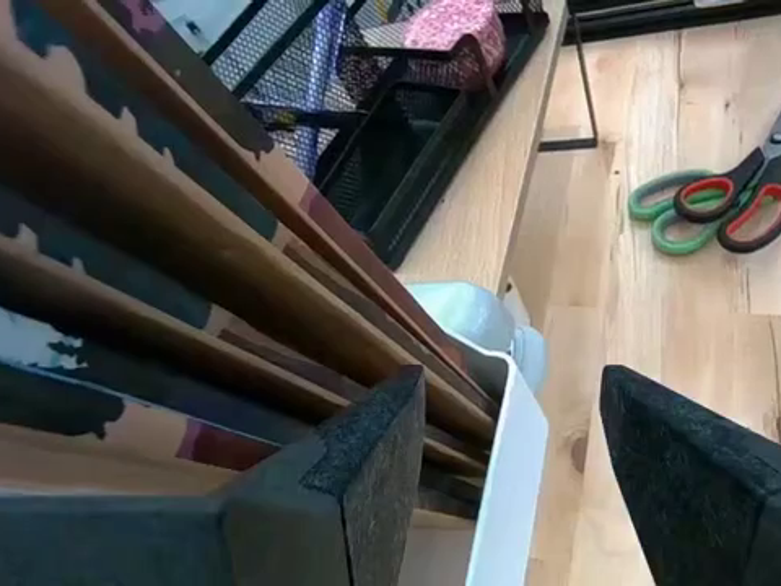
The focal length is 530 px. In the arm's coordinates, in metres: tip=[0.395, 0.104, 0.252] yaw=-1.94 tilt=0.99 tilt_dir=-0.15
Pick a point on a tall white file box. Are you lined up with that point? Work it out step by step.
Tall white file box: at (514, 425)
Where the gripper would land if lowered straight down: (625, 564)
Gap right in the image ≈ -0.016 m
Gap up in the image ≈ 0.017 m
Image right, in the arm's axes = (cos(yaw), sin(yaw)) = (cos(-1.94), sin(-1.94)) = (-0.361, -0.933)
Image up, in the arm's axes = (-sin(yaw), cos(yaw)) = (0.933, -0.361)
Move = gap right · image right + gap up · image up = -0.016 · (-0.361, -0.933) + 0.017 · (0.933, -0.361) = (0.022, 0.009) m
Goal = tip + move = (0.395, 0.104) + (0.022, 0.009) = (0.417, 0.113) m
Distance to move = √(0.022² + 0.009²) = 0.024 m
Lined up (within 0.02 m)? 0.024 ≥ 0.02, so no
